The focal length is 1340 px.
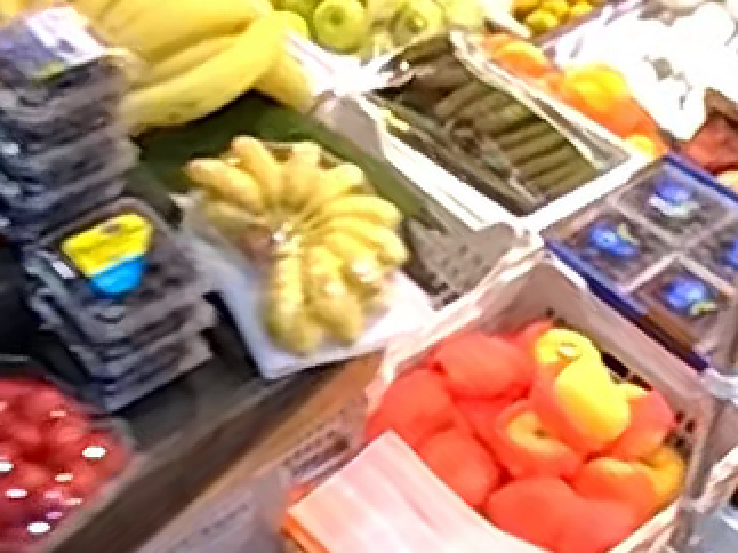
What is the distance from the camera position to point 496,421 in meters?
1.623

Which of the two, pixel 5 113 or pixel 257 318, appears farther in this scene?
pixel 257 318

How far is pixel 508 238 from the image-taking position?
1.769m

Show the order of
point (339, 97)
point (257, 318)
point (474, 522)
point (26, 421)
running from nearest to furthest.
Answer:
point (26, 421) → point (257, 318) → point (474, 522) → point (339, 97)

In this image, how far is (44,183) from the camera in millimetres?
932

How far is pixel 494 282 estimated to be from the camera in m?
1.753

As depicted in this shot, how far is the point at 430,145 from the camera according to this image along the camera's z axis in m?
1.943

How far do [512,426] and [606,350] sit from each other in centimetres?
18.9

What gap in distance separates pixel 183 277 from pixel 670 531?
2.595 ft

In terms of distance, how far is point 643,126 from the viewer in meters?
2.092

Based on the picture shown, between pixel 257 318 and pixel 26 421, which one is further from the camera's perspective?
pixel 257 318

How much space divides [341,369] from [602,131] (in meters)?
1.033

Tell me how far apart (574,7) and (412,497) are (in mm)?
1263

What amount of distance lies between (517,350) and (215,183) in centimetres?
63.5

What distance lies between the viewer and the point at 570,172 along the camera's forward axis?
1970 millimetres

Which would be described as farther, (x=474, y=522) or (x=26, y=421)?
(x=474, y=522)

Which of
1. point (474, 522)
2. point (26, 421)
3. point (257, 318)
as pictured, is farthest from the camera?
point (474, 522)

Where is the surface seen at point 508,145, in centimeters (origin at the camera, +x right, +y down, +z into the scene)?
(19.0, -18.3, 196.8)

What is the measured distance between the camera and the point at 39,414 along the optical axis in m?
0.861

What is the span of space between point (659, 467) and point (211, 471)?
2.551 ft

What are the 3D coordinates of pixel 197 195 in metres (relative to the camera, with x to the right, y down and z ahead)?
(-0.144, -0.068, 1.119)

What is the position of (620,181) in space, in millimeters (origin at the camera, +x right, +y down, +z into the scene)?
(329, -124, 1894)

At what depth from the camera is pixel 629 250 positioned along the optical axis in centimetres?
179.0
